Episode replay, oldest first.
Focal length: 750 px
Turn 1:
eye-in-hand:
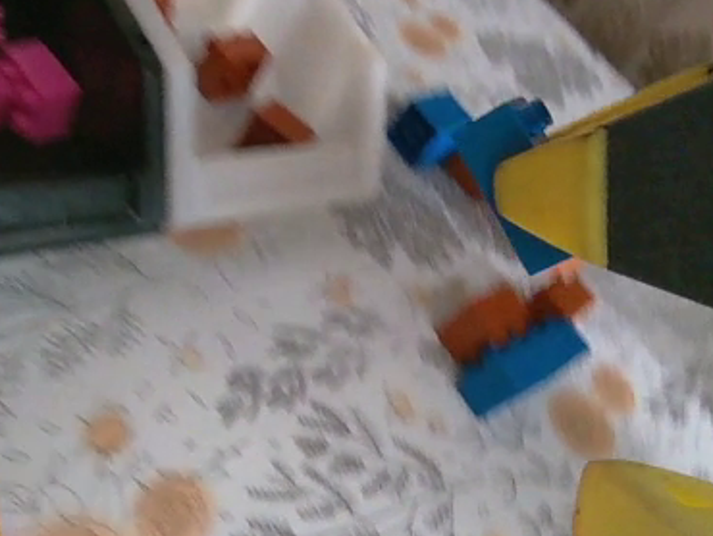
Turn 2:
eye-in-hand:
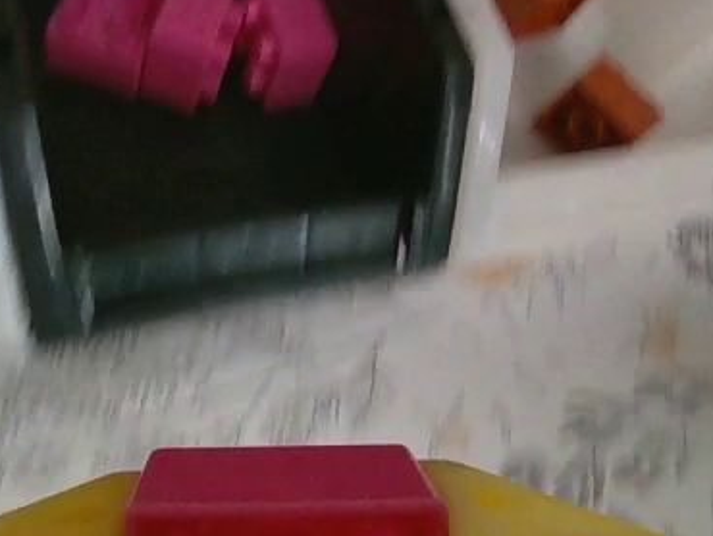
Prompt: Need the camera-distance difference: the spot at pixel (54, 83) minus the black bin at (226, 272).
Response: 3.6cm

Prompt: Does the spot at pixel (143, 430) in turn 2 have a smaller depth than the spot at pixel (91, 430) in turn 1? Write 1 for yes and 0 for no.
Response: 1

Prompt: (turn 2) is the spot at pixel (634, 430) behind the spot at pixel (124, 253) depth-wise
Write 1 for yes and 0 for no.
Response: 1

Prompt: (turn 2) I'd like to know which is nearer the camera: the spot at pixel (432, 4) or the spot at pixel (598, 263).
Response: The spot at pixel (432, 4)

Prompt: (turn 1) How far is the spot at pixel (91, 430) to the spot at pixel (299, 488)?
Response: 8.4cm

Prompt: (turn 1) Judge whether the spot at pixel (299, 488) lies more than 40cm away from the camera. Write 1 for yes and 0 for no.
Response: 0

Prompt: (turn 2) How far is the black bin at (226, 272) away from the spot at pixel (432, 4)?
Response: 9.0cm

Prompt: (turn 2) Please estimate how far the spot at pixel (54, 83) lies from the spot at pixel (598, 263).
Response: 20.2cm

